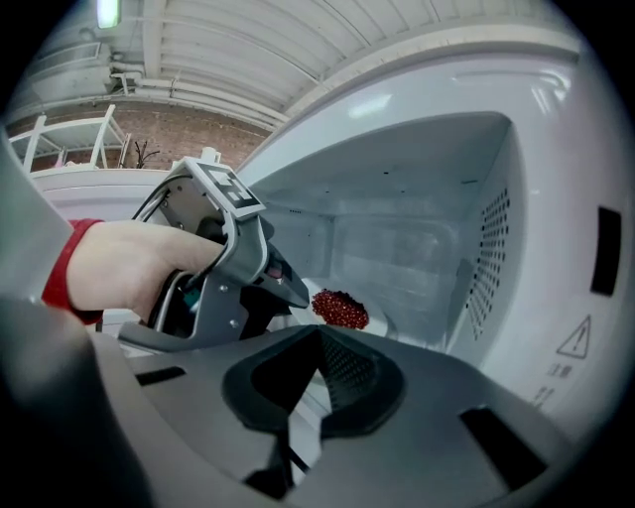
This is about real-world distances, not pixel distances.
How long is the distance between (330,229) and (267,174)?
25.6 cm

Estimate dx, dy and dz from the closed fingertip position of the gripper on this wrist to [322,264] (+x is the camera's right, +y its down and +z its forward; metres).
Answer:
(0.020, -0.020, 0.262)

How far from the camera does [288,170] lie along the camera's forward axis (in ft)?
0.358

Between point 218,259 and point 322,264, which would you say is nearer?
point 218,259

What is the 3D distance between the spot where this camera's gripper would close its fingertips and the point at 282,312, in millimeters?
69

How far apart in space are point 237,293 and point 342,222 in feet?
0.983

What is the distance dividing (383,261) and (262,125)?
2.419 metres

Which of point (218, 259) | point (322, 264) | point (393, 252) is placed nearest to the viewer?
point (218, 259)

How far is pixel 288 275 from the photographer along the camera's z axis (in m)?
0.149

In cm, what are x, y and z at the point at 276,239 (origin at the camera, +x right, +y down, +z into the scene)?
(-7.9, -2.2, 27.7)

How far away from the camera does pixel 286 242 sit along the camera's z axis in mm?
296

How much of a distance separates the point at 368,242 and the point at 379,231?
0.111 feet

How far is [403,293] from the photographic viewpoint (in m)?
0.265

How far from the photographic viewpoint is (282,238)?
0.287m

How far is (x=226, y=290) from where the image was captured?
85mm

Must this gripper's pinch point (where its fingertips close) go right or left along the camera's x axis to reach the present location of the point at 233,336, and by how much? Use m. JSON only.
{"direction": "left", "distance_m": 0.050}

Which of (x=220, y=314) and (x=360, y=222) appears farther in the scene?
(x=360, y=222)

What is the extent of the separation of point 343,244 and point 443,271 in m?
0.216

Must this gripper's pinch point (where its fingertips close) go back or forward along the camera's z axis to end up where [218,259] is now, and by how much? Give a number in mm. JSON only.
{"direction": "back", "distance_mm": 28}

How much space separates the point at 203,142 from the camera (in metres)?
1.311

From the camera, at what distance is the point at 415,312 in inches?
9.65

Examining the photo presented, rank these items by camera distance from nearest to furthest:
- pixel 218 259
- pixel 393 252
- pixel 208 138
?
pixel 218 259 → pixel 393 252 → pixel 208 138

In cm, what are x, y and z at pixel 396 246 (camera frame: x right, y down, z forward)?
(15.3, -0.9, 27.3)

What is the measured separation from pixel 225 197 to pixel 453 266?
319mm

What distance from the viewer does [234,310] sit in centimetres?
8.9

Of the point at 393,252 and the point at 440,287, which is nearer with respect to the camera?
the point at 440,287

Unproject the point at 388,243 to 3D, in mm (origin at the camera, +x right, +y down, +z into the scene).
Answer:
(141, -15, 283)
